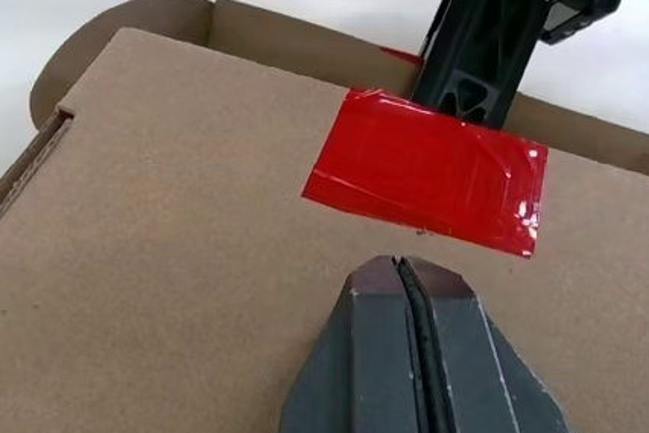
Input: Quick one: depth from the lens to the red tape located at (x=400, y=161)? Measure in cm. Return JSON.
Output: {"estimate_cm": 12.0}
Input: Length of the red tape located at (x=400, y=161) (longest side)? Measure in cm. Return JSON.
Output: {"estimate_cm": 4.4}
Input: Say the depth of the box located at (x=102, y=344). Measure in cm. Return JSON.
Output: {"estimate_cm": 9.1}
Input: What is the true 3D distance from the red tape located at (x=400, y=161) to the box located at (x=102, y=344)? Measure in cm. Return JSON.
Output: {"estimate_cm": 6.4}
